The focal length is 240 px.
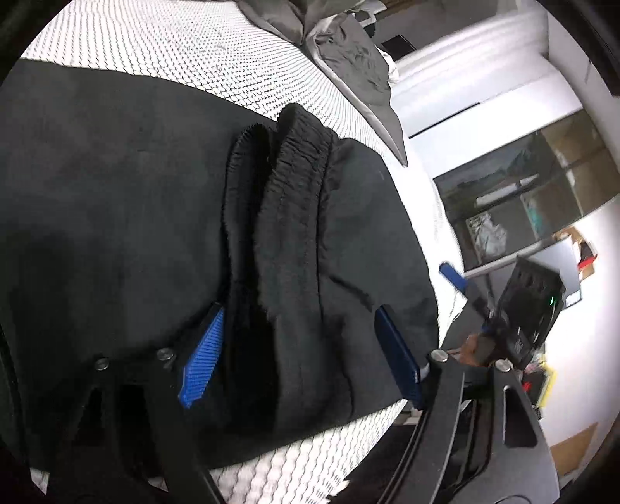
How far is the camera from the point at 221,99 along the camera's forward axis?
168 millimetres

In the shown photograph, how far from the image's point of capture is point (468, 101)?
1684 mm

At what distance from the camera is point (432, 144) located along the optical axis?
6.662 feet

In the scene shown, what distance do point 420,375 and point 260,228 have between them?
0.106 meters

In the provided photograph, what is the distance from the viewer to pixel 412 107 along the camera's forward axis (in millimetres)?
1908

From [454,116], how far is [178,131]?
2.706 meters

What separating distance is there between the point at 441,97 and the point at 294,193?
259.7 centimetres

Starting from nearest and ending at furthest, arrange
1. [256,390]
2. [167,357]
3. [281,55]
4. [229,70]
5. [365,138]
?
[167,357]
[256,390]
[229,70]
[281,55]
[365,138]

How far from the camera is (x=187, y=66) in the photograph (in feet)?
0.540

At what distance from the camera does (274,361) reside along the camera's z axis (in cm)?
11.7

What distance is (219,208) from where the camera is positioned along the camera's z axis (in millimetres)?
136

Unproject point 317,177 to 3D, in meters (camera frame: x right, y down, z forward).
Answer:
(0.010, -0.047, 0.152)

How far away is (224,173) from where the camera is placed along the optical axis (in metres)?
0.146

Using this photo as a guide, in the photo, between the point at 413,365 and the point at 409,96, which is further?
the point at 409,96

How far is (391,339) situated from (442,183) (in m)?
2.615

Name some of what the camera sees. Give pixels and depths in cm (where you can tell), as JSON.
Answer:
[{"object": "ribbed waistband", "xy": [286, 186], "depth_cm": 14.0}, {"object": "window", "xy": [522, 193]}]

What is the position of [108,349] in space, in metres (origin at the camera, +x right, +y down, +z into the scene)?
(-0.083, 0.043, 0.071)

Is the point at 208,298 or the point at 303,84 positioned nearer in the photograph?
the point at 208,298
